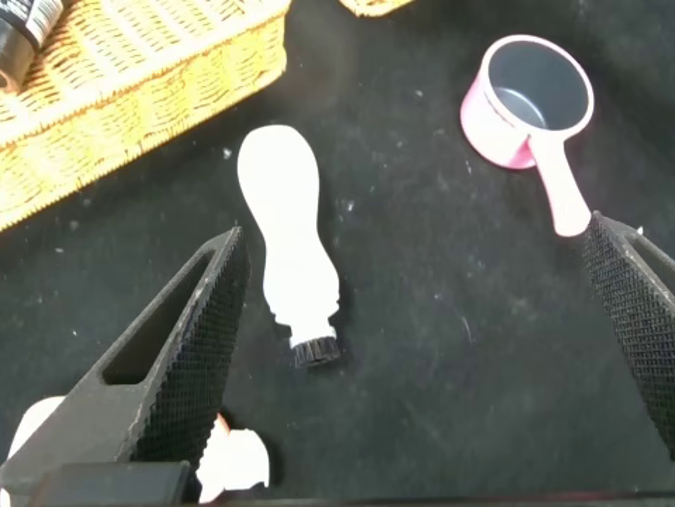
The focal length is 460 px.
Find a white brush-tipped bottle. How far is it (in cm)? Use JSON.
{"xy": [277, 161], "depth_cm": 27.9}
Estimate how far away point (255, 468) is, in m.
0.230
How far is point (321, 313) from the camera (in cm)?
25.7
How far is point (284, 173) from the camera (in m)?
0.279
